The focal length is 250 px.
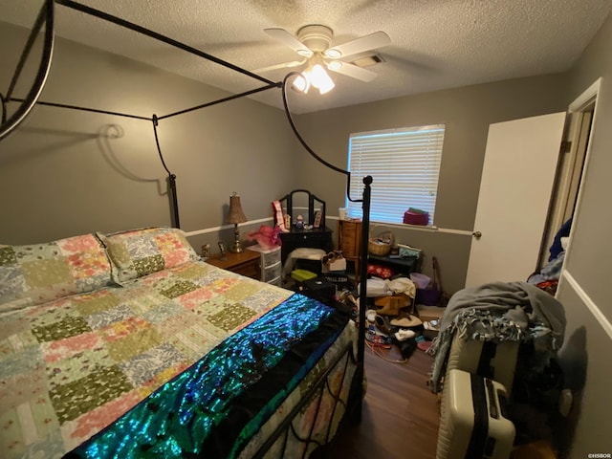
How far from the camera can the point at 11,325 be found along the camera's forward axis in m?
1.28

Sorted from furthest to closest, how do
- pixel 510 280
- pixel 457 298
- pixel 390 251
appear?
pixel 390 251, pixel 510 280, pixel 457 298

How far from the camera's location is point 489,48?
1.82m

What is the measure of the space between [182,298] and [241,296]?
37cm

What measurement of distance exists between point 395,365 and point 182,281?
70.9 inches

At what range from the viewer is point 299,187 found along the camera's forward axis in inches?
156

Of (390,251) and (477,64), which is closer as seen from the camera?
(477,64)

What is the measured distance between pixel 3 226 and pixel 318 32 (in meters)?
2.40

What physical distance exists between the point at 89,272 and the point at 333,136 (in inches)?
119

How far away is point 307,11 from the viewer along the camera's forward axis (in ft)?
4.76

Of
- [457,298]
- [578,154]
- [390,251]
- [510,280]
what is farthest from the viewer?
[390,251]

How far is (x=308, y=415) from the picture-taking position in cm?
111

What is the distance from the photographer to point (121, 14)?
5.02ft

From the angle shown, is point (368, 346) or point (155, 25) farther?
point (368, 346)

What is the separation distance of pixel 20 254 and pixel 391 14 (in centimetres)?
261

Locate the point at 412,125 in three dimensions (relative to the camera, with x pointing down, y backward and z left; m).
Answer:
(-1.21, -2.94, -1.24)

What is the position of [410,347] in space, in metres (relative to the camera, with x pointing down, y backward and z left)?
(1.04, -2.22, -0.92)

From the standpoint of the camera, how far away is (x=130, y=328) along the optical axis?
1.32 meters

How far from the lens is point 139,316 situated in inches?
56.0

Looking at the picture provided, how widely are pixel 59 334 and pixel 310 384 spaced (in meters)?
1.25

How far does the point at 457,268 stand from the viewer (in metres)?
2.90

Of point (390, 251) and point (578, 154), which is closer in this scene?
point (578, 154)

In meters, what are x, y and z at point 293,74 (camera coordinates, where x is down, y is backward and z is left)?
(-0.69, -1.13, 0.06)
